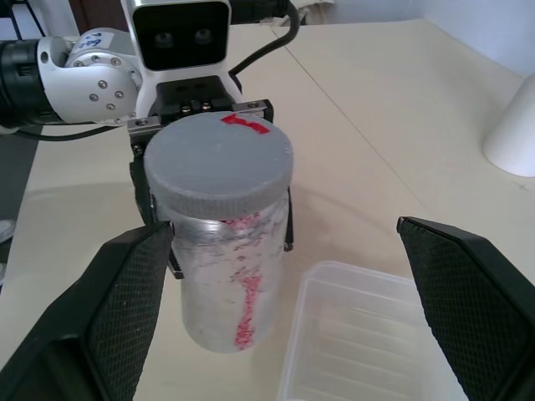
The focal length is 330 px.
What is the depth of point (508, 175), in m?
0.391
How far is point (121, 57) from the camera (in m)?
0.210
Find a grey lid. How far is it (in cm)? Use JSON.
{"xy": [212, 169], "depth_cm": 10.0}
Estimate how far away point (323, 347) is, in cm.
23.4
